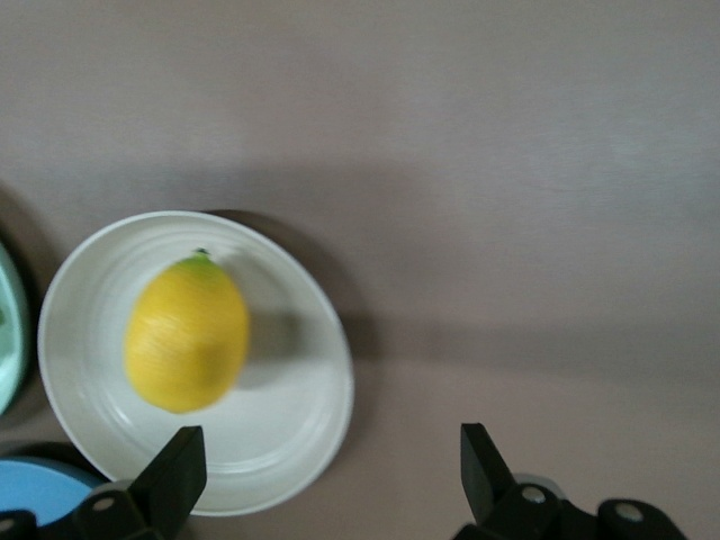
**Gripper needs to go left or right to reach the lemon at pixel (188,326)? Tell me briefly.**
Left for the lemon at pixel (188,326).

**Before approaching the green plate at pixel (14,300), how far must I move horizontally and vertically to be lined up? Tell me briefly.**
Go 8.1 inches to the left and 1.1 inches up.

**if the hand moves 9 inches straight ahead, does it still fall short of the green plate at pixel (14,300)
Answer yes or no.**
no

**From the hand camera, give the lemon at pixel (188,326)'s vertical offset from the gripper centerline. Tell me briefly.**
You need 1.0 inches up.

